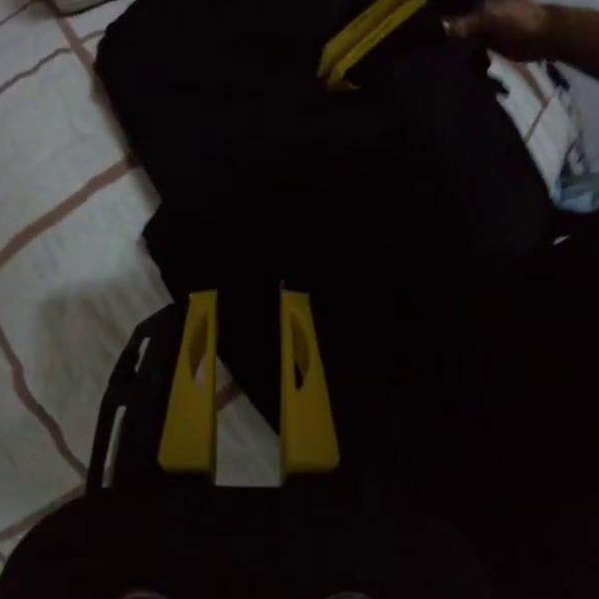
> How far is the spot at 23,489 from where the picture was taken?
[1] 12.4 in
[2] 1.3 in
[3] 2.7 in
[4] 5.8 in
4
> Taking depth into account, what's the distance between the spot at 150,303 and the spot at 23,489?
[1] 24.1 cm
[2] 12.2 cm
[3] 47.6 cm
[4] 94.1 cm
1
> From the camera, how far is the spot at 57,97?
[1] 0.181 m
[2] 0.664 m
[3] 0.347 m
1
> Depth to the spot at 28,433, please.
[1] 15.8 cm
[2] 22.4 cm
1
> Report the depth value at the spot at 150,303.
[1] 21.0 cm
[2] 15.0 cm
1
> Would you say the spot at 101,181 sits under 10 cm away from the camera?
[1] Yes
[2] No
2
